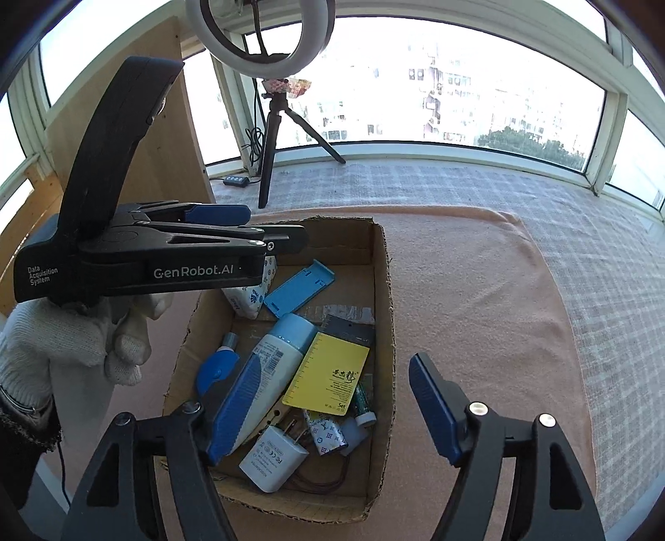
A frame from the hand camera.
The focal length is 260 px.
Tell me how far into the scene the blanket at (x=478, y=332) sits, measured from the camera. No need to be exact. around 0.23 meters
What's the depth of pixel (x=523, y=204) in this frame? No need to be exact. around 0.36 meters
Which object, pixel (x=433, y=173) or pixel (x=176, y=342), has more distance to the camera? pixel (x=433, y=173)
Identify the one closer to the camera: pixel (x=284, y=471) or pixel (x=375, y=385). pixel (x=284, y=471)
